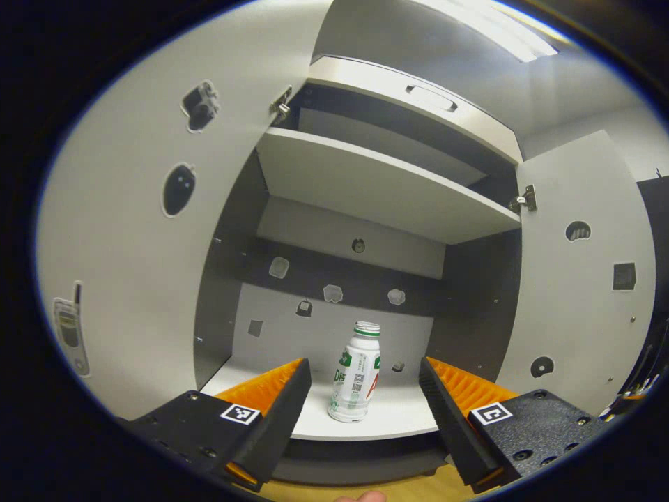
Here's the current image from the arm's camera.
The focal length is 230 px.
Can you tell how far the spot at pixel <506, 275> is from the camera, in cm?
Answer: It's 32.8 centimetres away.
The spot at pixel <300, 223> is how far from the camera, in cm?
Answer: Depth: 51.0 centimetres.
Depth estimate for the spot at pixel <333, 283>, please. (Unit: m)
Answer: 0.506 metres or so.
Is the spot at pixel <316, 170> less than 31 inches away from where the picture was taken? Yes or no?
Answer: yes
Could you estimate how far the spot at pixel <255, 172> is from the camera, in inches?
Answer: That's 13.2 inches.
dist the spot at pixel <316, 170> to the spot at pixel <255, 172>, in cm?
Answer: Looks like 10.3 centimetres.
